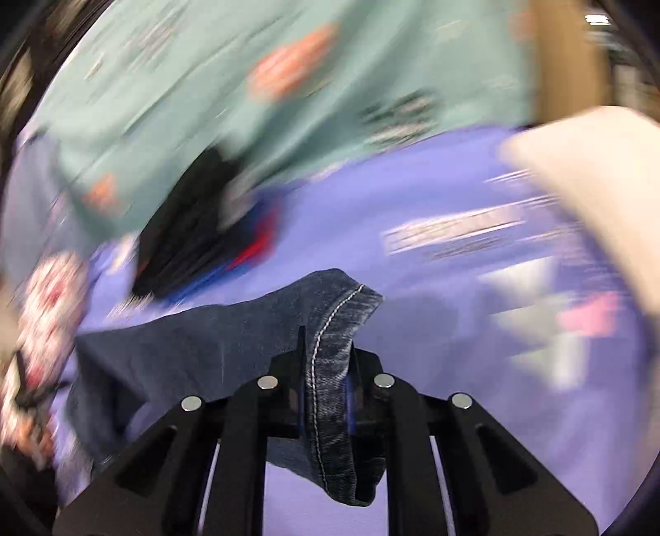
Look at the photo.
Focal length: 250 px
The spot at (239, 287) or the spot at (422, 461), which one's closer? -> the spot at (422, 461)
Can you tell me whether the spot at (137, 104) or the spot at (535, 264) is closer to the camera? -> the spot at (535, 264)
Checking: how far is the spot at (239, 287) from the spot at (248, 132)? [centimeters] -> ~28.2 cm
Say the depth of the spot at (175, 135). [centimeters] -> ~39.7 cm
